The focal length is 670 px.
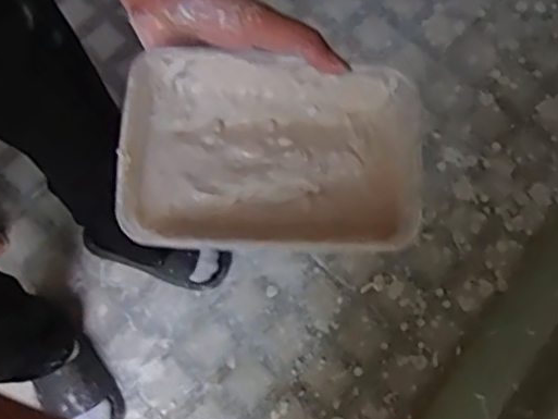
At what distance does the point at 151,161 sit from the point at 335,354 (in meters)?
0.91

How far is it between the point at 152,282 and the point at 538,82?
89.1 cm

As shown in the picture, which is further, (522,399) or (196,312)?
(196,312)

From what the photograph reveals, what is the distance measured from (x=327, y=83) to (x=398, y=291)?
899 millimetres

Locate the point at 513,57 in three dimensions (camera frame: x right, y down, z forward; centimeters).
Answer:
(49.8, -32.2, 140.0)

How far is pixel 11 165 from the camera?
1297mm

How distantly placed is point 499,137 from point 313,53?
1070 mm

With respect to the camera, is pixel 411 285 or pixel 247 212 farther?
pixel 411 285

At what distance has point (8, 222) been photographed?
4.231ft

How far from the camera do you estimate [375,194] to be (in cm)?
40.4

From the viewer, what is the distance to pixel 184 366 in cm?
123.2

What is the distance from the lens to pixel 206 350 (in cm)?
124.4

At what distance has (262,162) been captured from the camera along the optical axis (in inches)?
15.81

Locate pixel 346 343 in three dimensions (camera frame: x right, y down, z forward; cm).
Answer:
(12.6, 25.0, 124.1)

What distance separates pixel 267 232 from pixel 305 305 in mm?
898

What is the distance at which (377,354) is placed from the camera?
1.23 m

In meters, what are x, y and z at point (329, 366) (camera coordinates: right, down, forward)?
(0.093, 0.289, 1.228)

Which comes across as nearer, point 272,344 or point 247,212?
point 247,212

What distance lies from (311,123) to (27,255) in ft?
3.28

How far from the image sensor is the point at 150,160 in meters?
0.40

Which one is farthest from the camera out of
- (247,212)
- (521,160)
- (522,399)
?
(521,160)

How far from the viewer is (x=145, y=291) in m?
1.27

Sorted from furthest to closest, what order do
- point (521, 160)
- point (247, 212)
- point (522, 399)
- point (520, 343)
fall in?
point (521, 160) > point (520, 343) > point (522, 399) > point (247, 212)
